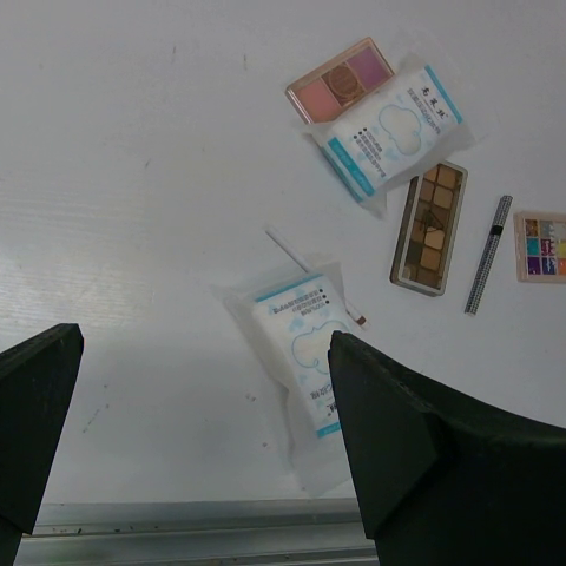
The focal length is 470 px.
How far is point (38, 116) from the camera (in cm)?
36.7
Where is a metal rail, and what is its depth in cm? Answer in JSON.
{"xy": [198, 519], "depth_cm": 36.8}
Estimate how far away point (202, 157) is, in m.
0.394
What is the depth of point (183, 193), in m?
0.387
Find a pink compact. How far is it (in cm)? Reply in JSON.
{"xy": [339, 80], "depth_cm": 42.6}
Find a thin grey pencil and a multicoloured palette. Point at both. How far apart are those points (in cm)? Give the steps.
Thin grey pencil: at (488, 254), depth: about 44.7 cm
Multicoloured palette: at (546, 245), depth: about 46.6 cm
Gap in the image plane: about 7.1 cm
Depth gap = 46.6 - 44.7 = 1.9 cm
Distance = sqrt(gap in the image plane^2 + depth gap^2) = sqrt(7.1^2 + 1.9^2) = 7.3 cm
